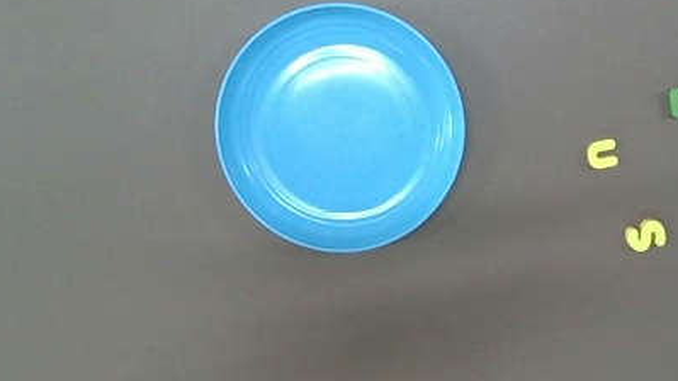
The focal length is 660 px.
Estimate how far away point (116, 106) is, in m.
0.54
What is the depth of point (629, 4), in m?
0.54
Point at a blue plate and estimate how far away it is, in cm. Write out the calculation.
Location: (339, 126)
Opposite edges: (214, 128), (466, 128)
Size in pixels = 466 - 214 = 252 px
Physical size ~ 20.0 cm
Depth = focal length * physical size / size in pixels = 660 * 20.0 / 252 = 52.4 cm
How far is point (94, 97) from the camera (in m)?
0.54
